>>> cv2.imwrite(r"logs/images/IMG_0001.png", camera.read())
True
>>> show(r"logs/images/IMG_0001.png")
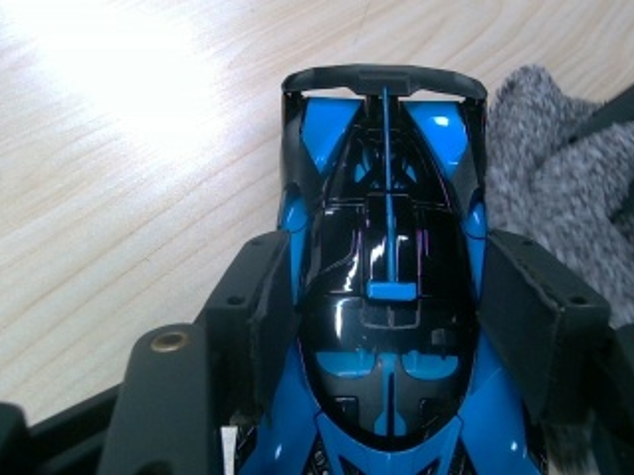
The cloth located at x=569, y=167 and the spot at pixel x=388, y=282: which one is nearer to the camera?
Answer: The spot at pixel x=388, y=282.
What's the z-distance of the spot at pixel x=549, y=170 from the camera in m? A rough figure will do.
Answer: 0.12 m.
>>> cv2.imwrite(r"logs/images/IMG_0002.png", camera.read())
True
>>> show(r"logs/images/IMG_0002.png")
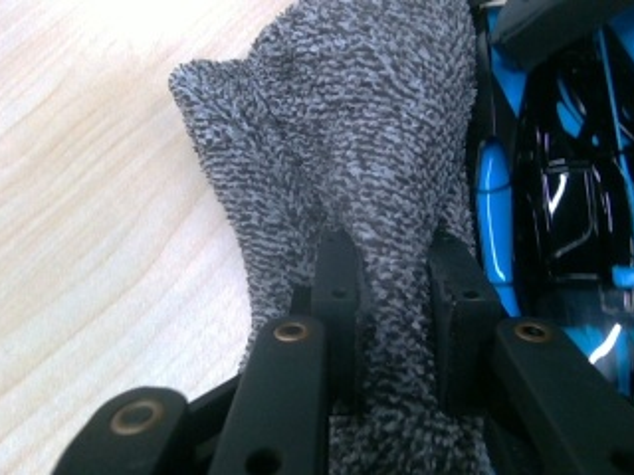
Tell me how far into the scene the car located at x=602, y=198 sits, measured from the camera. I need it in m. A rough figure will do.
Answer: 0.10 m.
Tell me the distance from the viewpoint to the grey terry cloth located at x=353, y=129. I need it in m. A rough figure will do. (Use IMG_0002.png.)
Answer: 0.08 m.
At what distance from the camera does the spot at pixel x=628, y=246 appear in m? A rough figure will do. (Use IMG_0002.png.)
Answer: 0.10 m.
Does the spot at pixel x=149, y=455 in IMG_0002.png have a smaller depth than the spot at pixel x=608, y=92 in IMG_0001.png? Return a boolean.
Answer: True
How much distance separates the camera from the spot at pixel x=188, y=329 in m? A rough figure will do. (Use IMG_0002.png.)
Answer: 0.13 m.
